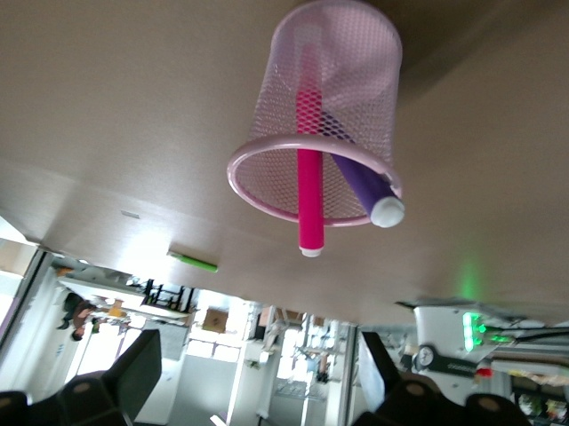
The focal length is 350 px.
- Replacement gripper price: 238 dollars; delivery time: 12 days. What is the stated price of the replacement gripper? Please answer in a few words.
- 238 dollars
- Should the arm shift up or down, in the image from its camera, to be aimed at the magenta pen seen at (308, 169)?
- up
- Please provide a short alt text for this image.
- Inverted robot camera view of a mesh pen holder on a table.
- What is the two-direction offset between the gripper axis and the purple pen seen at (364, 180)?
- right 4.5 cm, up 7.6 cm
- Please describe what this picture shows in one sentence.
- An upside-down view shows a pink mesh cup holding markers on a tabletop, with a green object nearby, dark gripper fingers at the edge and a bright room in the background.
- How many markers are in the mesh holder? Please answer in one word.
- Two
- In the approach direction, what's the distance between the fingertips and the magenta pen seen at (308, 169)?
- 3.1 cm
